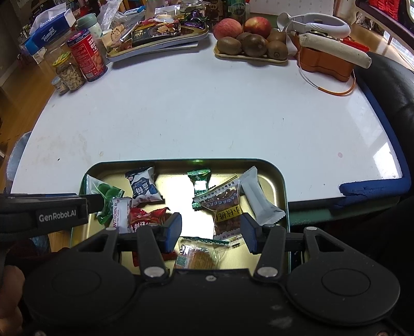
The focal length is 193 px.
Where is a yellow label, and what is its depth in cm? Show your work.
Location: (225, 210)
Endpoints: (215, 218), (241, 209)
Size in pixels = sqrt((241 - 215)**2 + (218 - 209)**2) = 28 px
Physical size ~ 3.4 cm
Distance = focal length * physical size / size in pixels = 193 * 3.4 / 28 = 23.4 cm
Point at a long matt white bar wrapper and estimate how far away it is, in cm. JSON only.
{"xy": [259, 199], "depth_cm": 24.0}
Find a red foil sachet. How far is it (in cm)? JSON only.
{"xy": [147, 216], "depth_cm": 24.4}
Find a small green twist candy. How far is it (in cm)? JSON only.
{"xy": [200, 181], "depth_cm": 27.6}
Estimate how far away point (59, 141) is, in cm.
36.1
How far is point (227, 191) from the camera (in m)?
0.241
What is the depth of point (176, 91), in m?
0.383
